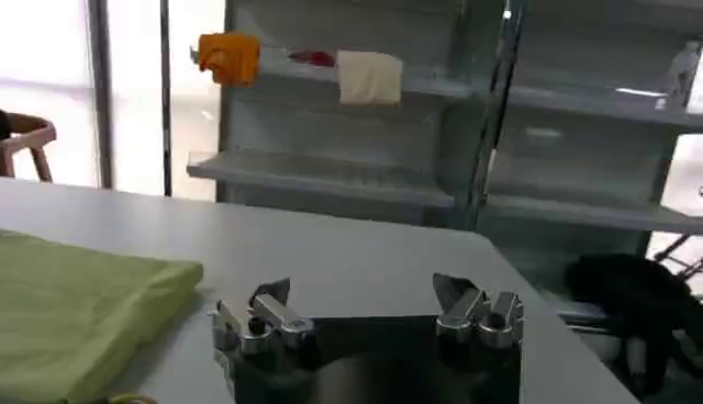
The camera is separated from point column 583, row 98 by 46.2 in.
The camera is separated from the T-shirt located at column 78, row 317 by 12.4 in.
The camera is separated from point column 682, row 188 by 61.0 in.
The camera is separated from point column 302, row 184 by 47.7 in.
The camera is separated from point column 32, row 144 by 55.9 in.
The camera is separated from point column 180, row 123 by 69.0 in.
